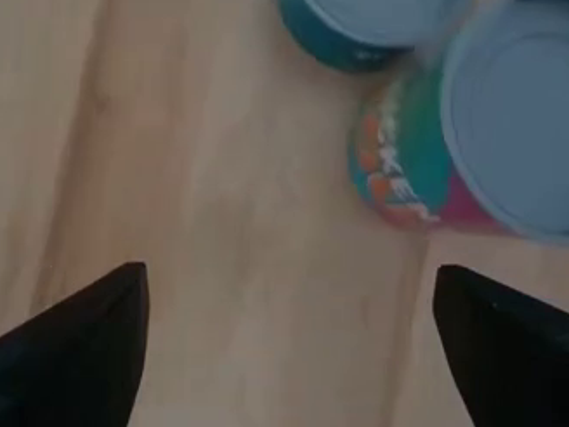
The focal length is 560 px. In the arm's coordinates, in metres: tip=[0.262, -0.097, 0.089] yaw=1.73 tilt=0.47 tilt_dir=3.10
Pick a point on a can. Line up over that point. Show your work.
Can: pixel (526, 139)
Spot straight below the gripper: (251, 278)
Error right in the image ≈ 0.062 m
Error up in the image ≈ 0.037 m
Image right, in the arm's axes = (cos(yaw), sin(yaw)) = (cos(1.73), sin(1.73)) = (-0.159, 0.987)
Image up, in the arm's axes = (-sin(yaw), cos(yaw)) = (-0.987, -0.159)
Move = error right · image right + error up · image up = 0.062 · (-0.159, 0.987) + 0.037 · (-0.987, -0.159) = (-0.046, 0.055) m
Target = tip + move = (0.262, -0.097) + (-0.046, 0.055) = (0.216, -0.042) m
Length of the move = √((-0.046)² + 0.055²) = 0.072 m
Lined up before moving (within 0.02 m)? 0.072 ≥ 0.02, so no
